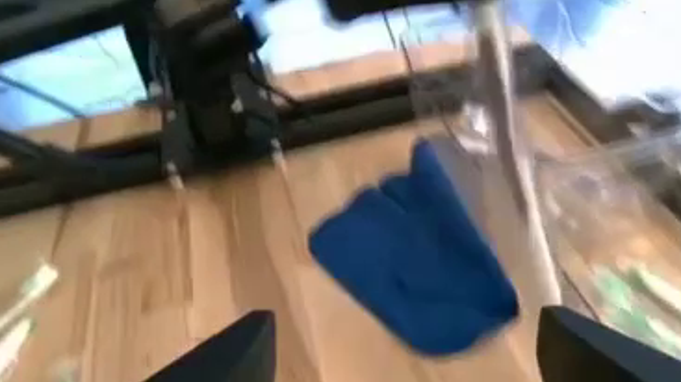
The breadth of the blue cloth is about 11.2 cm.
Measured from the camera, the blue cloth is 50.9 cm away.
